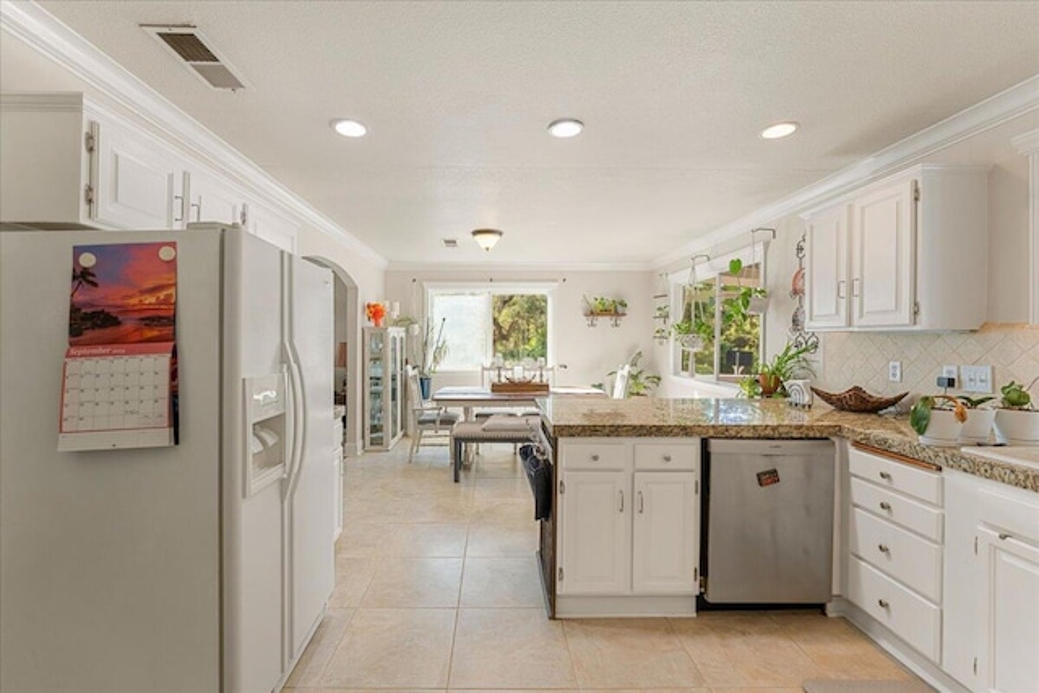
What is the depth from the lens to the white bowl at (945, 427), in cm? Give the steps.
Opposite edges: (919, 437), (963, 437)
Actual size parallel to the image plane ≈ 17.0 cm
Size in the image = 963 − 919 = 44 px
Focal length ≈ 520 px
Distance = focal length × actual size ÷ size in the image = 520 × 17.0 ÷ 44 = 200.9 cm
